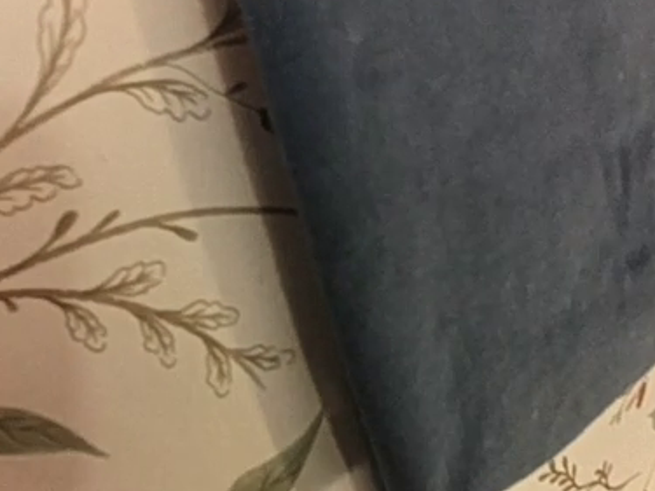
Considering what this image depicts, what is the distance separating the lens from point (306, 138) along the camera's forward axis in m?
0.083

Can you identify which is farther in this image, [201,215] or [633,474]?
[633,474]

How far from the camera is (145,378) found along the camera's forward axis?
8.4 centimetres

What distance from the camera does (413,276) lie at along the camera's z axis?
0.318ft

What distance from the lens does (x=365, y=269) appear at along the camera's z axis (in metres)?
0.091

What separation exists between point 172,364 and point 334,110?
4.4 centimetres

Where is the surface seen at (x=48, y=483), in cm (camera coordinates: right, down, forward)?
(-4.1, 3.4, 7.6)

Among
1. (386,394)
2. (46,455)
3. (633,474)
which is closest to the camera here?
(46,455)

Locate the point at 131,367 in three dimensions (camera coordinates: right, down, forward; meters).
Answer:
(-0.029, 0.018, 0.083)

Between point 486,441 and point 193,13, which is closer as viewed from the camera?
point 193,13

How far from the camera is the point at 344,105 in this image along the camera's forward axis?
0.278 ft

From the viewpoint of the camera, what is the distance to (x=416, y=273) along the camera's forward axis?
0.320ft

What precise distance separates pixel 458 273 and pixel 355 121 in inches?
1.39

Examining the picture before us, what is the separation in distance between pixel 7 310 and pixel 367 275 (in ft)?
0.173

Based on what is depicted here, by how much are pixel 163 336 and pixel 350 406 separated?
41 mm

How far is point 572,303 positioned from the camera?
0.127 meters

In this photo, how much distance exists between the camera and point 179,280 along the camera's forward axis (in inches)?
3.38

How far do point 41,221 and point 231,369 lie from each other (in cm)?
3.8

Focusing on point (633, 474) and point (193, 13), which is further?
point (633, 474)

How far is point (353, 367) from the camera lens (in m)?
0.094

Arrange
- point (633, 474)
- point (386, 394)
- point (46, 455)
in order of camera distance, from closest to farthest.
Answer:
1. point (46, 455)
2. point (386, 394)
3. point (633, 474)

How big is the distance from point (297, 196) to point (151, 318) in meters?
0.028

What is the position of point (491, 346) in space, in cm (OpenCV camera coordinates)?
(3.2, 2.0, 11.3)
